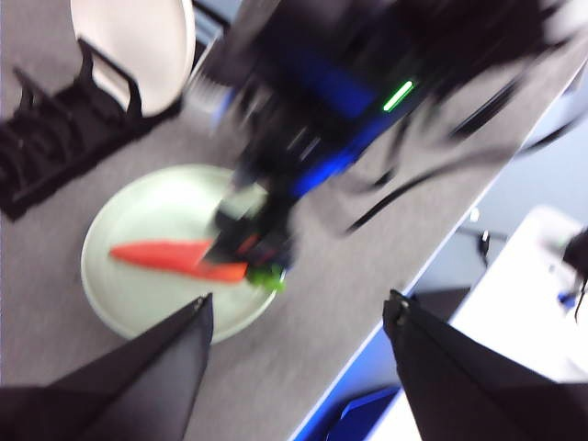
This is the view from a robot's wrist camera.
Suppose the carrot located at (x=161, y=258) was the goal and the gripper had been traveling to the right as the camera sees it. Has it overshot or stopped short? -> Overshot.
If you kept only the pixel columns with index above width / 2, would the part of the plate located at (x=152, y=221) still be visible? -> No.
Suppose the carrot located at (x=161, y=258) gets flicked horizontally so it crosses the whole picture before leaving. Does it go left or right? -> Right.
